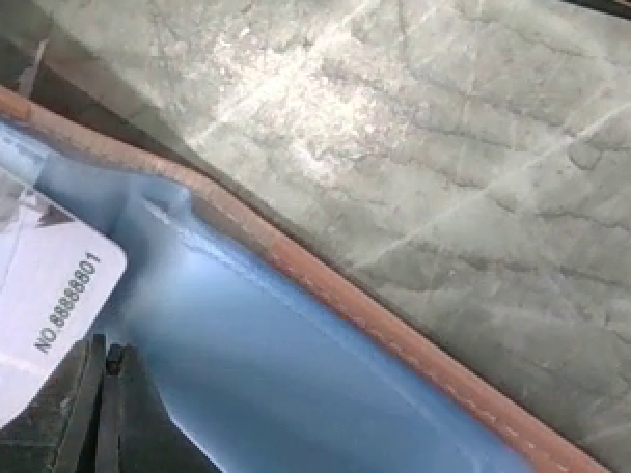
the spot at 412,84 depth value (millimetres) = 121
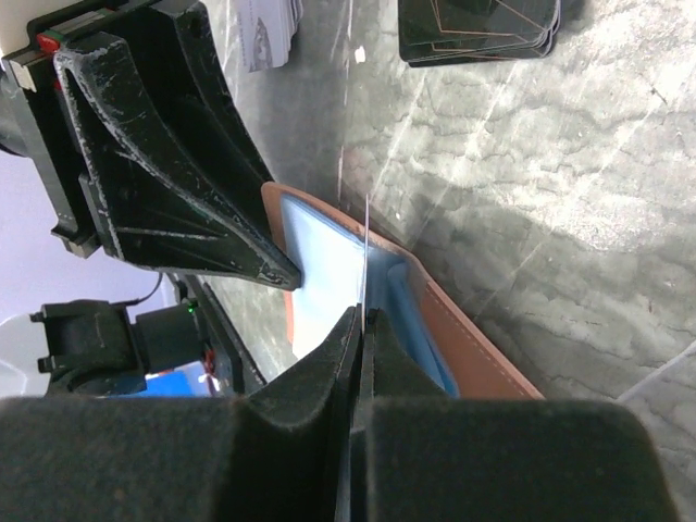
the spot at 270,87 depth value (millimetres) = 250
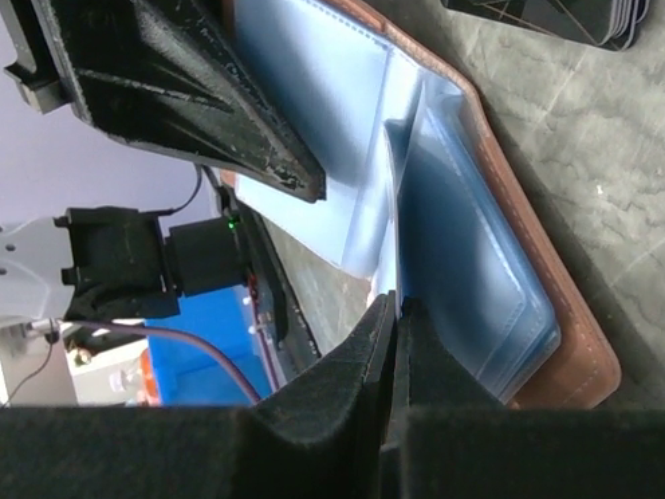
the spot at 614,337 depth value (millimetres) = 105
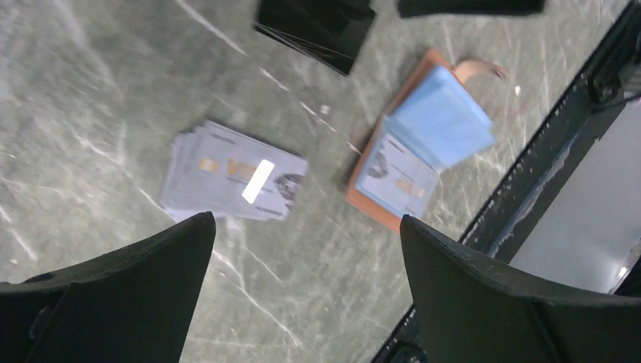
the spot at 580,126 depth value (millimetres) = 443
